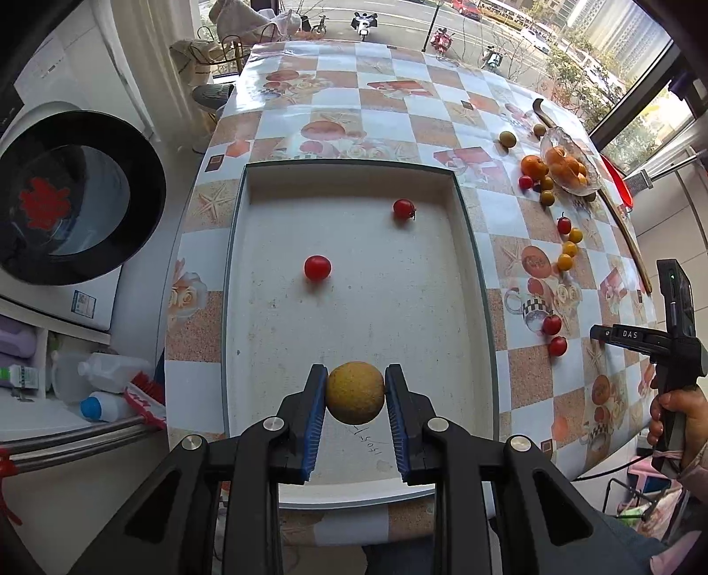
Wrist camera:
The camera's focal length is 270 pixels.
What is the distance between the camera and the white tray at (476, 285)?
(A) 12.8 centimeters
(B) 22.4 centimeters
B
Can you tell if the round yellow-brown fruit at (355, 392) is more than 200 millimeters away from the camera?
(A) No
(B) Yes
A
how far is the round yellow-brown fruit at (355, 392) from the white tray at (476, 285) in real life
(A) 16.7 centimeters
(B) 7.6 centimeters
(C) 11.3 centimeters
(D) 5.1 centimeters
A
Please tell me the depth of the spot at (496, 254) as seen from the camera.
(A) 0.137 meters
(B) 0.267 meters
B
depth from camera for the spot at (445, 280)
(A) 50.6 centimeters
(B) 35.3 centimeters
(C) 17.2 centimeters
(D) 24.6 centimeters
D
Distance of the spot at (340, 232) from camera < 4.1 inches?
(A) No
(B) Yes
A
